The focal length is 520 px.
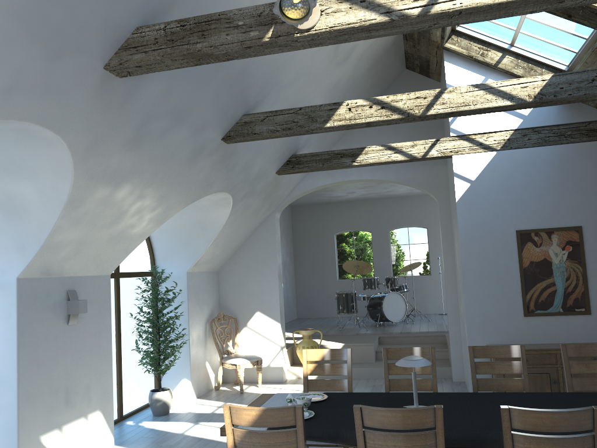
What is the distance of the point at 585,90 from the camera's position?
4.45m

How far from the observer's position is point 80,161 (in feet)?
12.5

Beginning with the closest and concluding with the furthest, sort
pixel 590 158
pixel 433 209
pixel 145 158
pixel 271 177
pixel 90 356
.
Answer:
pixel 145 158 → pixel 90 356 → pixel 590 158 → pixel 271 177 → pixel 433 209

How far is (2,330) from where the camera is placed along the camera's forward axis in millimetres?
4314

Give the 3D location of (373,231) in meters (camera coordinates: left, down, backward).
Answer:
(-1.91, 0.19, -13.15)

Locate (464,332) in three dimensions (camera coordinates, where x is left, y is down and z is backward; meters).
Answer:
(-2.21, 1.44, -6.88)

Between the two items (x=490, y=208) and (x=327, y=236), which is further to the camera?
(x=327, y=236)

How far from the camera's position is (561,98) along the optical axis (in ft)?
14.7

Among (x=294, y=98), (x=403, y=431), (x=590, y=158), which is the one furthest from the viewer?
(x=590, y=158)

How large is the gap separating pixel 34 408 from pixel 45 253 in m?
1.32

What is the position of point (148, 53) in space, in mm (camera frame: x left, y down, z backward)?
(937, -1064, -3225)

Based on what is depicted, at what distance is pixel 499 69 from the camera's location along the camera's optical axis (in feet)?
21.2

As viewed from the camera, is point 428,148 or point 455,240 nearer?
point 428,148

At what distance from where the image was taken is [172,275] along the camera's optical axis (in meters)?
7.47

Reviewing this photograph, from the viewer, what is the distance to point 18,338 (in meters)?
4.28

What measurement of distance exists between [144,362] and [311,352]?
2.87 metres

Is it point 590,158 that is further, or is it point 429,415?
point 590,158

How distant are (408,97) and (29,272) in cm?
369

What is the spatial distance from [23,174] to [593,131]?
6.14 m

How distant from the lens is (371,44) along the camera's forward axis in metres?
6.30

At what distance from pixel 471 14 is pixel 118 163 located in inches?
112

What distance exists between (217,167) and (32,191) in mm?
2022

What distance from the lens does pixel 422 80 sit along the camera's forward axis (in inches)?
315
